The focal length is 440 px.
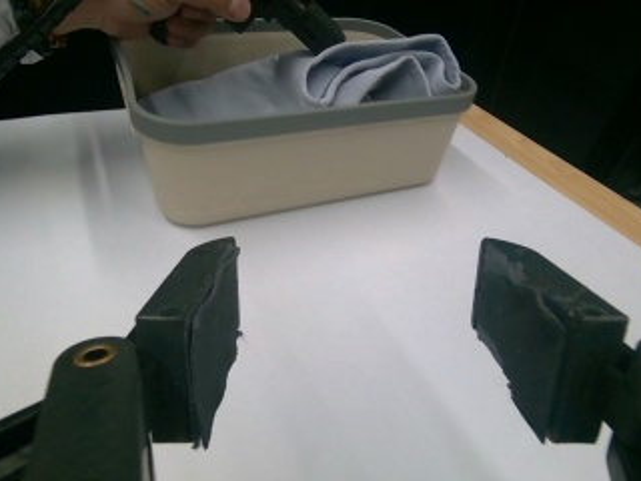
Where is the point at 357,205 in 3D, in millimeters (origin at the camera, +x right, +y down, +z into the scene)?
(31, -29, 362)

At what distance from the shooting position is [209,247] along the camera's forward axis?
0.314ft

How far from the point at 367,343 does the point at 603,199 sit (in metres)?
0.341

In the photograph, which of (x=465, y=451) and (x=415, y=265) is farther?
(x=415, y=265)

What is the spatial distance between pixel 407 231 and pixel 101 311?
22.2 cm

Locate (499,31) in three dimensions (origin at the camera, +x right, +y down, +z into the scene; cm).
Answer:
(53.9, -63.0, 130.3)

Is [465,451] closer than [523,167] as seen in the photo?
Yes

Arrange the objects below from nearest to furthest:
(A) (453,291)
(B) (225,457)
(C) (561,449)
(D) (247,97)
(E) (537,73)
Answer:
(B) (225,457) → (C) (561,449) → (A) (453,291) → (D) (247,97) → (E) (537,73)

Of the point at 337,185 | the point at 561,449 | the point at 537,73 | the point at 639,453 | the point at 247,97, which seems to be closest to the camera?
the point at 639,453

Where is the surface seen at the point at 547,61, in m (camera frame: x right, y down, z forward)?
(0.681, -0.537, 1.298)

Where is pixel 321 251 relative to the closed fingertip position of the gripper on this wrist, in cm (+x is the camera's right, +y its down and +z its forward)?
(-0.8, 0.2, 20.3)

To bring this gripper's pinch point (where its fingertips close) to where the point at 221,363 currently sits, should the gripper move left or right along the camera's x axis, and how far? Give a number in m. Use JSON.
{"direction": "left", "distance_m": 0.028}

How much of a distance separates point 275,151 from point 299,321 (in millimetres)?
114

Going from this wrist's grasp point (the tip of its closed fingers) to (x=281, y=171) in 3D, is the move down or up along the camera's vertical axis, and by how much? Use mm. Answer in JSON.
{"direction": "up", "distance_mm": 55}

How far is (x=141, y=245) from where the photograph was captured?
300mm

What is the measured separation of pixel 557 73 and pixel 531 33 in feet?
0.476

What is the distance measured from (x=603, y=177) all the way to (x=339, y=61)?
4.512 feet

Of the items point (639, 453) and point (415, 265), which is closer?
point (639, 453)

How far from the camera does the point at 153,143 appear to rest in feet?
0.871

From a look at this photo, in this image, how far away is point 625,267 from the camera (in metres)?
0.339

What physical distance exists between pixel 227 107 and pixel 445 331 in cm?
25.4

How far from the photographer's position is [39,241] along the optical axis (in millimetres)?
293

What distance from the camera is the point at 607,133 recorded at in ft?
4.360

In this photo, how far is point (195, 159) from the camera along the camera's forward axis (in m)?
0.273

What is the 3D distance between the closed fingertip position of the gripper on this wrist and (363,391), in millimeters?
146

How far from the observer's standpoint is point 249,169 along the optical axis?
0.970ft

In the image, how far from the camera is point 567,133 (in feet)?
4.570
